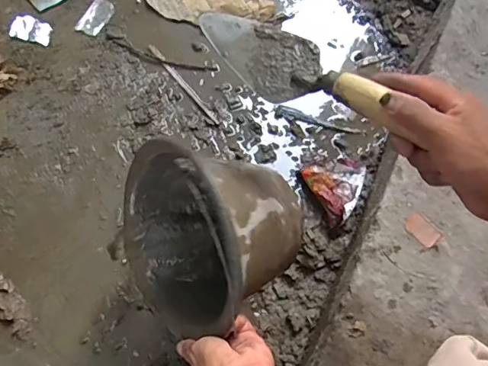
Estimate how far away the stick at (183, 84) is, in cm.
98.1
